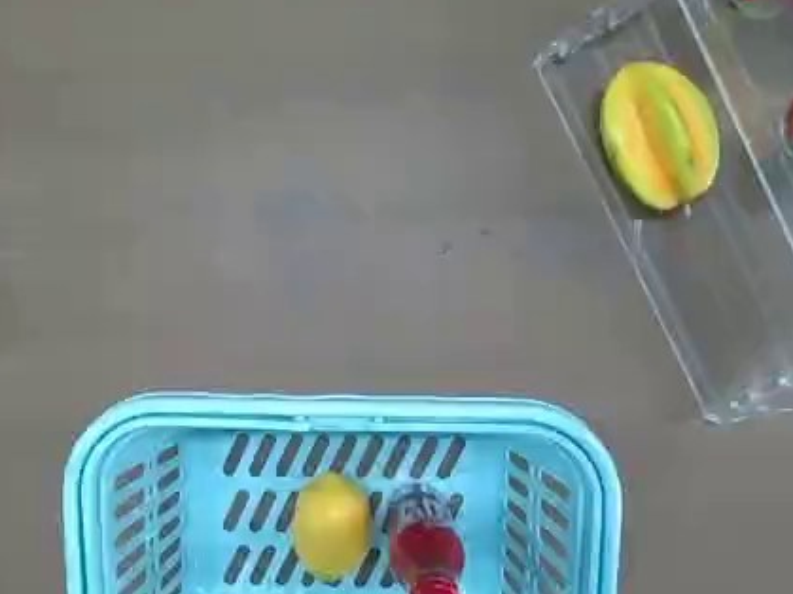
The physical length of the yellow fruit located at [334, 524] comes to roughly 0.081 metres.
